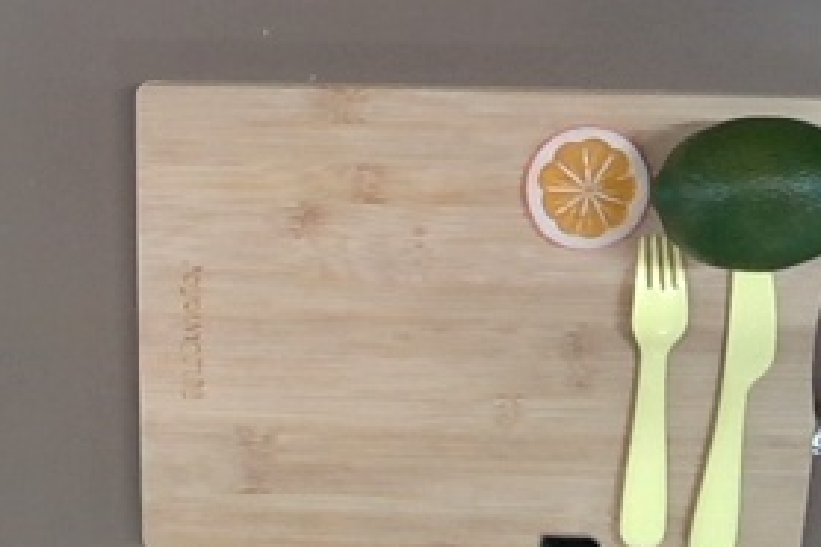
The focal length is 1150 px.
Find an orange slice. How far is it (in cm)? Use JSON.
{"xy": [586, 184], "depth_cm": 53.4}
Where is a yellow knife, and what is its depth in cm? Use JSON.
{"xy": [748, 311], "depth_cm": 54.3}
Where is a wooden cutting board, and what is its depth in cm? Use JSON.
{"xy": [382, 376], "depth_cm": 56.2}
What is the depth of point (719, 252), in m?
0.49
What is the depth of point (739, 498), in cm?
56.3
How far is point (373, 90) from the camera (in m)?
0.54
